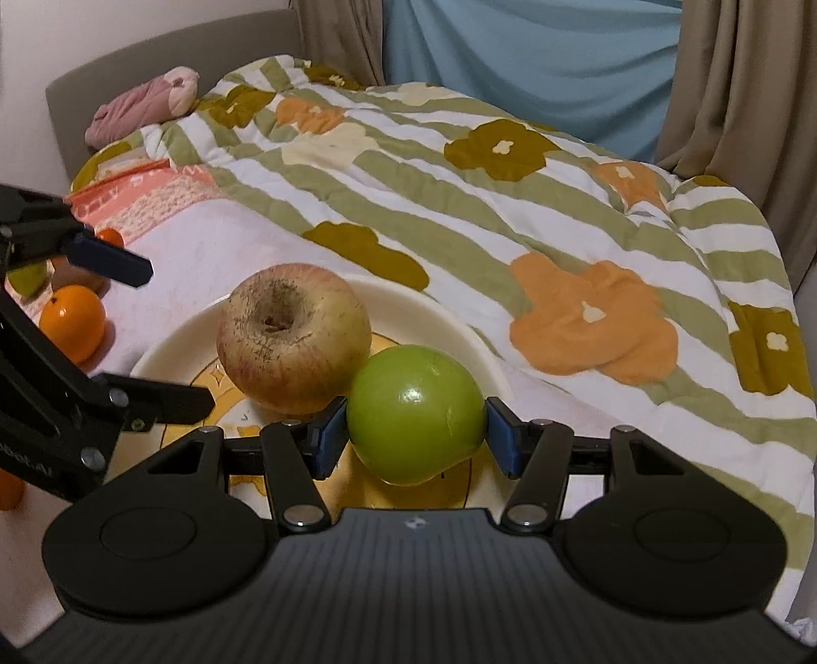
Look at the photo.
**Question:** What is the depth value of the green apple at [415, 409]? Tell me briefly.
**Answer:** Estimated at 0.115 metres.

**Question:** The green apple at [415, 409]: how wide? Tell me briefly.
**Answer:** 0.047 metres wide.

